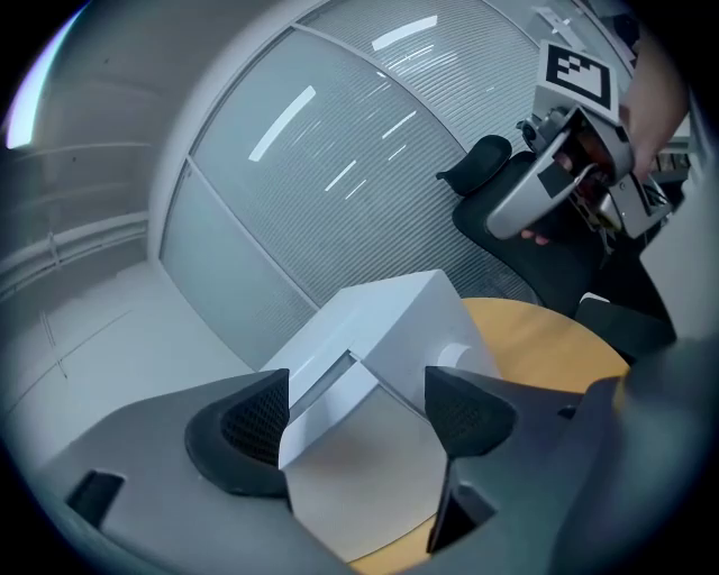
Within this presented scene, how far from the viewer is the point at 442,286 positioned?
125mm

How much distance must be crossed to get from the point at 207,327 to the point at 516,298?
239.2 centimetres

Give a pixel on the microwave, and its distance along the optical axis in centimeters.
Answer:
(393,327), 10.8 centimeters

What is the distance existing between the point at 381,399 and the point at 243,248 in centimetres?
112.1

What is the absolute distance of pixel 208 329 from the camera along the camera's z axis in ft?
4.028

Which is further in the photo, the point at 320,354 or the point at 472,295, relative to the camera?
the point at 472,295

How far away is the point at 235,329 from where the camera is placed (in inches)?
45.78

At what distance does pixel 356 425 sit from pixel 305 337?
0.643ft

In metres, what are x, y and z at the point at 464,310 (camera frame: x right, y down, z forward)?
(0.090, 0.022, 0.134)

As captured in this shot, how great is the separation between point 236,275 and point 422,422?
4.070 ft

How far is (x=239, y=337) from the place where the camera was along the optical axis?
1188 millimetres

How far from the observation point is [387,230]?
77.6 cm

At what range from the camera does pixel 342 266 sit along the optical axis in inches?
34.34

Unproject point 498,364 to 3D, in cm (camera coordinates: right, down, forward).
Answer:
(24.2, 14.0, 23.5)

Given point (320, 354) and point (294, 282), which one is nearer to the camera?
point (320, 354)

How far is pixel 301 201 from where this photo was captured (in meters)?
0.773

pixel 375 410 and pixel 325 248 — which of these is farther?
pixel 325 248

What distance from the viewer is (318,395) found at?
0.114 m
